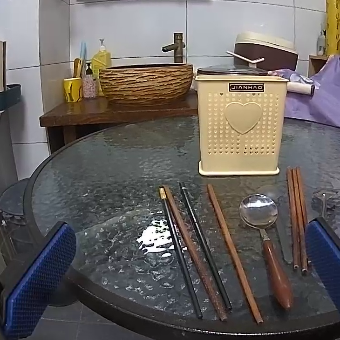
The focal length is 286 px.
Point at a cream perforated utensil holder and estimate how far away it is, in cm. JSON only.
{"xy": [242, 130], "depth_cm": 43.6}
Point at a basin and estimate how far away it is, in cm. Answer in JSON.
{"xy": [146, 82], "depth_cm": 98.6}
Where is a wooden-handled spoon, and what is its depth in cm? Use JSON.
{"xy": [259, 213], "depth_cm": 31.7}
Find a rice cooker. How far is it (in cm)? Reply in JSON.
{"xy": [266, 52], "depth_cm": 119.2}
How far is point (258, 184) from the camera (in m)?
0.429
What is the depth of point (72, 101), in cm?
119.7
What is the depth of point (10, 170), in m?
0.970
